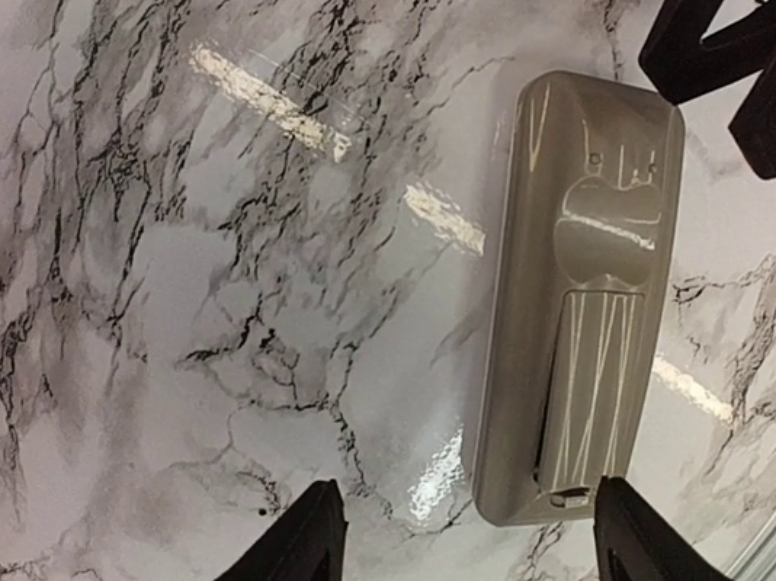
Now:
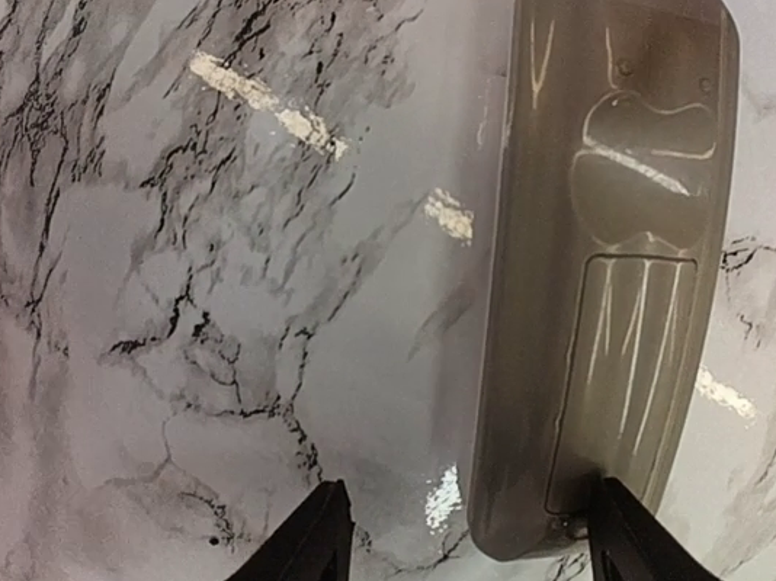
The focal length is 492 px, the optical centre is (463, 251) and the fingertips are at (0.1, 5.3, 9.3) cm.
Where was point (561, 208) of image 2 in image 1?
[546, 258]
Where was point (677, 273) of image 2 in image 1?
[631, 303]
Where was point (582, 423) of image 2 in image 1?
[559, 419]
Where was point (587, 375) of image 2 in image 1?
[563, 379]
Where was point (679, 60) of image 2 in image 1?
[635, 151]
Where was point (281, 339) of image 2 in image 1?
[332, 350]
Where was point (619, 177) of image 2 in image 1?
[588, 236]
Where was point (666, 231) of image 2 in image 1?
[621, 274]
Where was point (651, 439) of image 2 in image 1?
[611, 431]
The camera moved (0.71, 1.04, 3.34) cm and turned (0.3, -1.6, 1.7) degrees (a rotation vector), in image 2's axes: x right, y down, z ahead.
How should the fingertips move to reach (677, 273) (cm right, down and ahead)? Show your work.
Match in image 1: (631, 303)
Lens distortion: small
Corrected for the turn = (631, 303) rotated by (-0.3, 1.6, -1.7) degrees = (648, 301)
Shift in x = 648 − 677 = -29 px
Pixels from centre = 648 − 463 = 185 px
Depth = (focal length × move right − pixels from centre × move ahead) / shift = (492 × 0.71 − 185 × 3.34) / (-29) = (349.32 − 617.9) / (-29) = -268.58 / (-29) = 9.3 cm
Right of the camera ≈ 4.3 cm
Down from the camera ≈ 0.4 cm
From the fingertips = (right, down, depth) − fingertips = (4.3, 0.4, 9.3) − (0.1, 5.3, 9.3) = (4.2, -4.9, 0.0) cm
If I closed now, would that point be between the fingertips? no
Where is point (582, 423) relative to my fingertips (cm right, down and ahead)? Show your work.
Match in image 1: (559, 419)
Lens distortion: small
Corrected for the turn = (559, 419) rotated by (-0.3, 1.6, -1.7) degrees = (579, 420)
Shift in x = 579 − 582 = -3 px, too small to triangulate
Estimated depth ≈ 8.9 cm
Right of the camera ≈ 2.3 cm
Down from the camera ≈ 3.3 cm
From the fingertips = (right, down, depth) − fingertips = (2.3, 3.3, 8.9) − (0.1, 5.3, 9.3) = (2.2, -2.0, -0.4) cm
If I closed now, would that point be between the fingertips? no
